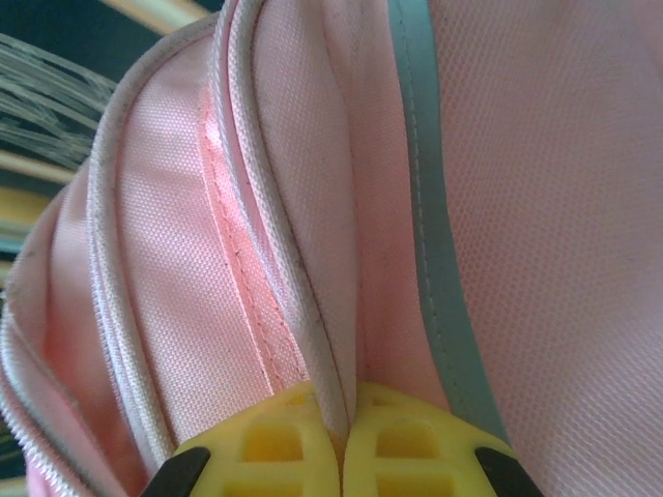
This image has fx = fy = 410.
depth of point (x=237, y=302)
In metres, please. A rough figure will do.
About 0.09 m

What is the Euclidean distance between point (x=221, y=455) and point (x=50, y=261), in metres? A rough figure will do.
About 0.09 m

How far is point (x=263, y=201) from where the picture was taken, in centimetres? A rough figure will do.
About 8 cm

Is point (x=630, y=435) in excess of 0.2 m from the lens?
No

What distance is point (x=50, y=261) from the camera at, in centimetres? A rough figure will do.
About 11 cm

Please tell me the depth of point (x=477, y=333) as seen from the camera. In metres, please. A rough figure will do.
About 0.09 m

